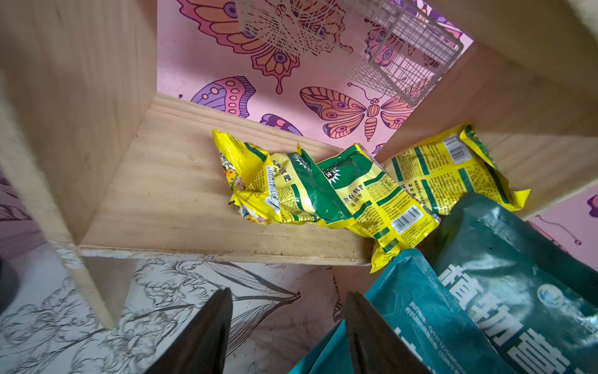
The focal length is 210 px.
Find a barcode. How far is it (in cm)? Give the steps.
Pixel: (410, 217)
Edges: (395, 229), (419, 209)
Size in the image = sqrt((419 - 395)^2 + (229 - 209)^2) = 31 px
Physical size ≈ 3.7 cm
Distance = focal length * physical size / size in the image = 210 * 3.7 / 31 = 25.1 cm
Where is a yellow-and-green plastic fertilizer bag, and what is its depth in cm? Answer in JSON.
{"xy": [272, 182], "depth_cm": 16.6}
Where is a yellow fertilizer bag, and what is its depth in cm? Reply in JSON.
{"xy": [447, 168], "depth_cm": 25.3}
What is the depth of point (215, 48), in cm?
34.8
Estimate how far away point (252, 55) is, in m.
0.370
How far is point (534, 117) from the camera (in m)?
0.213
